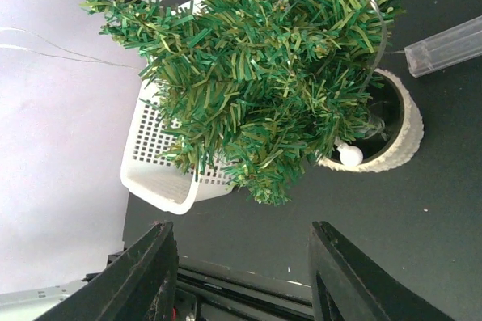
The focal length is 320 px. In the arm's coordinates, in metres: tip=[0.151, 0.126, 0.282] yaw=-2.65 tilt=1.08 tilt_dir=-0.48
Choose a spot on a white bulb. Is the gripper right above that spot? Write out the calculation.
White bulb: pixel (352, 157)
Going straight down, the gripper lands at: (474, 244)
Offset right in the picture: about -0.028 m
Offset up in the picture: about 0.057 m
Picture right, in the arm's axes = (cos(yaw), sin(yaw)) = (cos(-2.65), sin(-2.65)) = (-0.882, -0.472)
Picture up, in the arm's axes = (-sin(yaw), cos(yaw)) = (0.472, -0.882)
Move = offset right * picture right + offset up * picture up = -0.028 * (-0.882, -0.472) + 0.057 * (0.472, -0.882) = (0.052, -0.037) m
Goal = tip + move = (0.151, 0.126) + (0.052, -0.037) = (0.203, 0.089) m
Distance to move = sqrt(0.052^2 + (-0.037)^2) = 0.064 m
Lined up (within 0.02 m)? 0.064 >= 0.02, so no
